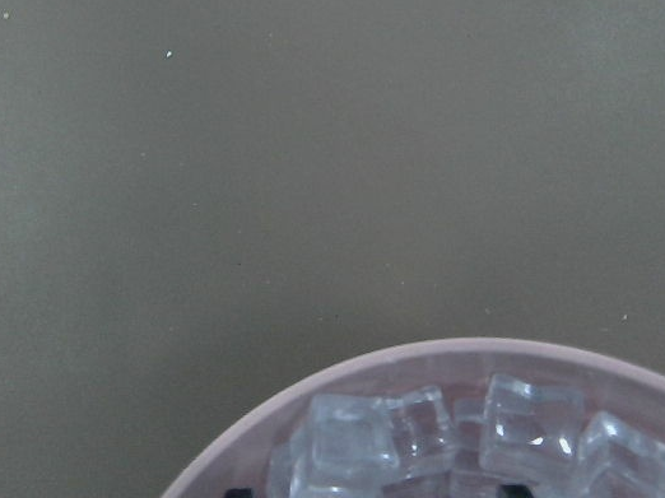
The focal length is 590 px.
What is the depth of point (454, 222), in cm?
26.0
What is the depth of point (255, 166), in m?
0.289
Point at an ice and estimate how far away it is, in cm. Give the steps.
Pixel: (534, 422)
Opposite edges: (486, 422), (577, 439)
Size in pixels = sqrt((577 - 486)^2 + (439 - 422)^2) = 93 px
Real size ≈ 2.7 cm
Distance from the camera = focal length * real size / size in pixels = 590 * 2.7 / 93 = 17.1 cm
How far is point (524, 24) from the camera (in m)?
0.291
